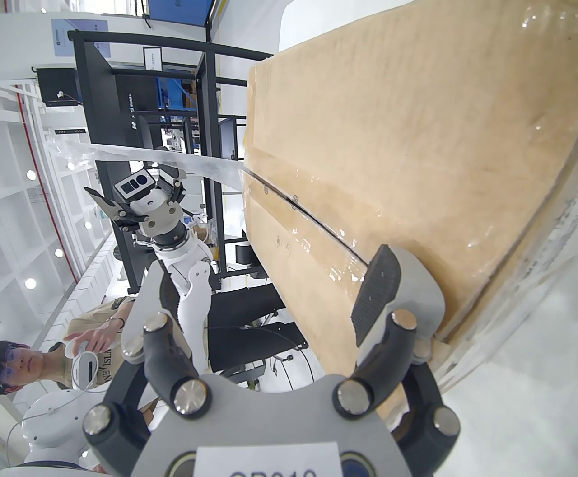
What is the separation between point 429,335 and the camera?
0.247 ft

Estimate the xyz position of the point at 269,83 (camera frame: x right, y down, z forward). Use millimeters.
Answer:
(-12, -155, 213)

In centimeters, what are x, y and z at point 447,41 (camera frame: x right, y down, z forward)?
(6.1, -7.2, 7.1)

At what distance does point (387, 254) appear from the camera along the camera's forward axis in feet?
0.297

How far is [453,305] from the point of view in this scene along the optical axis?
79mm

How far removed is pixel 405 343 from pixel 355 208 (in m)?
0.077

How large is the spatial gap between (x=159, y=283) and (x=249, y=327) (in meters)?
0.919

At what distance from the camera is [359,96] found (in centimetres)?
11.4

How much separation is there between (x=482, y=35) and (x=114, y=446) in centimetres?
16.3

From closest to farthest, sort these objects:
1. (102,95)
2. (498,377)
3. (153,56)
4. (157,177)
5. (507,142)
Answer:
(507,142) < (498,377) < (157,177) < (102,95) < (153,56)

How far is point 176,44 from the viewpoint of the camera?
1.797 feet

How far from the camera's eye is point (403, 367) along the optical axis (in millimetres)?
63

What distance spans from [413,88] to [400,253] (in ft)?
0.234

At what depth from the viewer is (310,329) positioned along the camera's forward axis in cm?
20.2

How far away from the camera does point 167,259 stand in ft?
1.335

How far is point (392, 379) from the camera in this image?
6.1 centimetres

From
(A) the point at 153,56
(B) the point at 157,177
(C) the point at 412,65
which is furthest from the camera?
(A) the point at 153,56

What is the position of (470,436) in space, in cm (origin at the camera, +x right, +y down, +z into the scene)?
(21.1, 22.1, 21.3)

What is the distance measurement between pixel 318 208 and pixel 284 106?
10.3 centimetres

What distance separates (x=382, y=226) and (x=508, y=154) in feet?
0.181

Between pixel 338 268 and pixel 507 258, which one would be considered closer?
pixel 507 258

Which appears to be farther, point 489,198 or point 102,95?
point 102,95

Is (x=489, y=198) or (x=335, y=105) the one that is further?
(x=335, y=105)
